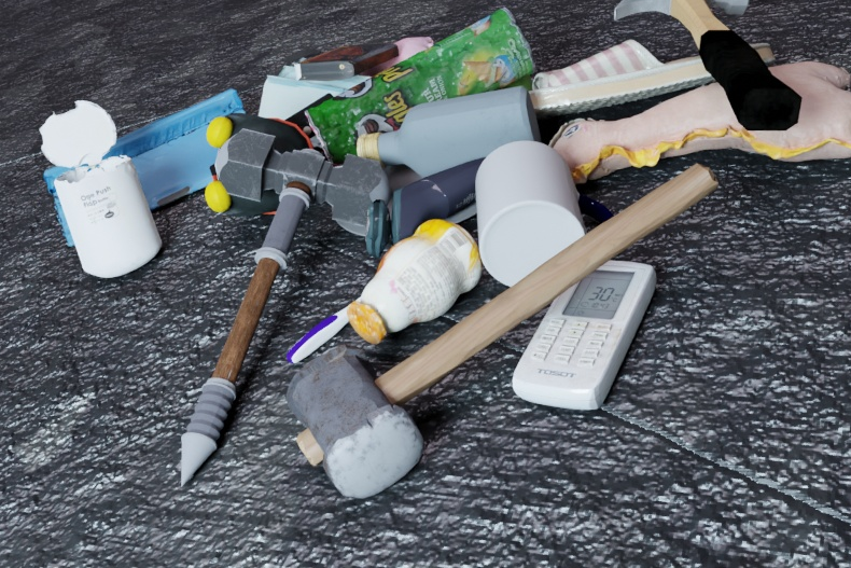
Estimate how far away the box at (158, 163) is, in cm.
109.5
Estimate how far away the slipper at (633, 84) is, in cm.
92.8
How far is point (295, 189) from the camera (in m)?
0.749
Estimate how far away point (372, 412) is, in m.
0.628
